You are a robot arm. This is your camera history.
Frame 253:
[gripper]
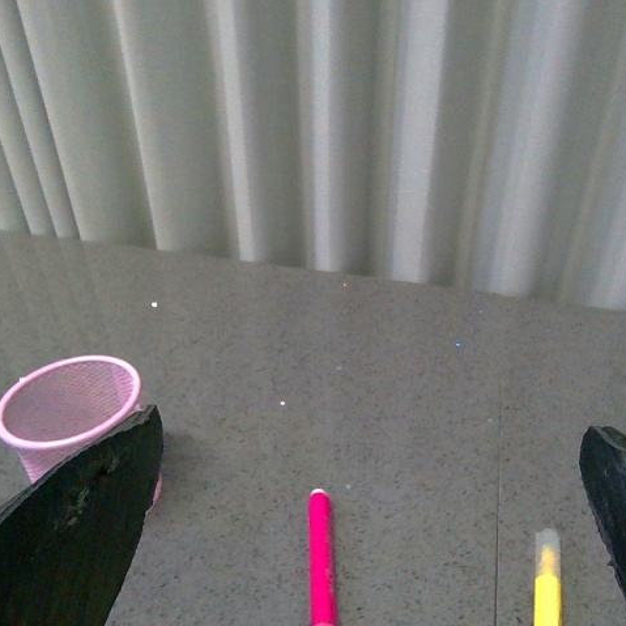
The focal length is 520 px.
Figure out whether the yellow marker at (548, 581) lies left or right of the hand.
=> Right.
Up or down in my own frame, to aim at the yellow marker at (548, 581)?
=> Down.
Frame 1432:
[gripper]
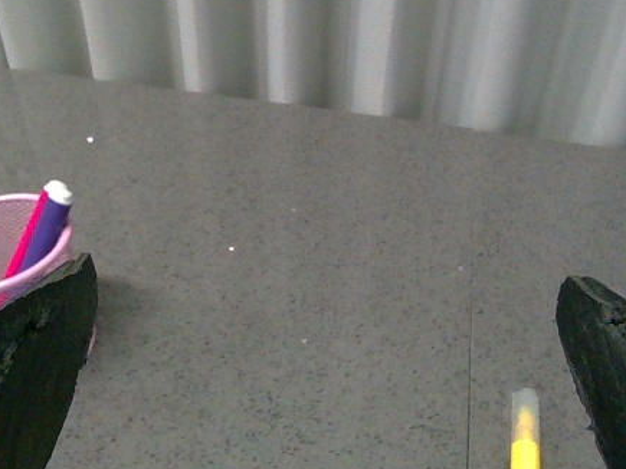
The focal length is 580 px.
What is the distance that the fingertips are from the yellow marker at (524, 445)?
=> 0.287 meters.
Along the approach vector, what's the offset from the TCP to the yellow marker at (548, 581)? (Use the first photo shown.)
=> 0.121 meters.
